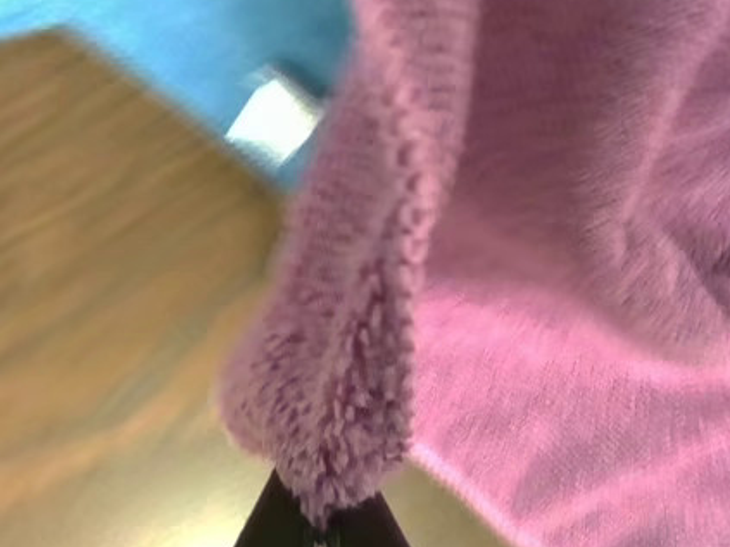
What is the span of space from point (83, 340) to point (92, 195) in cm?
4.9

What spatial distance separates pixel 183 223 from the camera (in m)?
0.18

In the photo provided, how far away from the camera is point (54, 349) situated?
18.2cm

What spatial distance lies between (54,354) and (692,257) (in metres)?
0.21

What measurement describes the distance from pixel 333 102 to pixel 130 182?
0.07 meters

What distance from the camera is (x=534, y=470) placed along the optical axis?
7.16 inches

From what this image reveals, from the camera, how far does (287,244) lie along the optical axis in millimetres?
167

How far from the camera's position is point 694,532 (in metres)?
0.18

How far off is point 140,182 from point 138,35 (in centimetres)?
4.6

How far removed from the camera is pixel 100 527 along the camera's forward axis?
7.14 inches

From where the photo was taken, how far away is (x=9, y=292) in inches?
7.15

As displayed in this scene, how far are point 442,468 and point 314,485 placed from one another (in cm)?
11.4

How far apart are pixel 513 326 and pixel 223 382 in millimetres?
94

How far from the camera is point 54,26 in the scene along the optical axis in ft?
0.60

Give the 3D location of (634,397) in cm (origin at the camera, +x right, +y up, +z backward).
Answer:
(8.3, -3.9, -18.1)

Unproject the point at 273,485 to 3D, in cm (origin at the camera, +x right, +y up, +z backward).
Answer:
(-1.3, -3.0, -7.8)

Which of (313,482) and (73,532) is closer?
(313,482)

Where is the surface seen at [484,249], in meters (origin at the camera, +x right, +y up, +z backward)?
(0.036, 0.007, -0.175)

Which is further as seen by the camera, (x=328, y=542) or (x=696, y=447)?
(x=696, y=447)

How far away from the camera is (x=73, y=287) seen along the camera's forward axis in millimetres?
182
